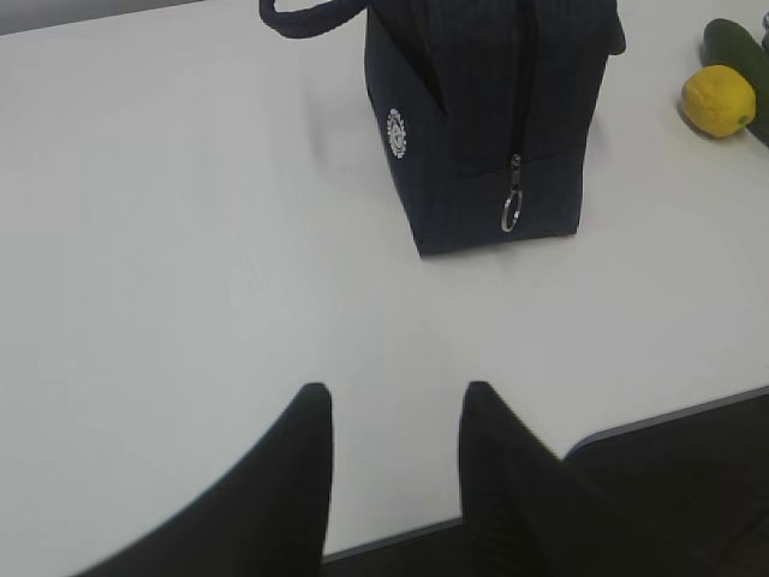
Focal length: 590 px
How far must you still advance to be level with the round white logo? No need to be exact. 311 mm.
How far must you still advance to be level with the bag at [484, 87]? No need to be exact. 228 mm.
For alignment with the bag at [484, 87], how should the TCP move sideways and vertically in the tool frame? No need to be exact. Right 49 mm / up 53 mm.
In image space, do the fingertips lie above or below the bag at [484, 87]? Below.
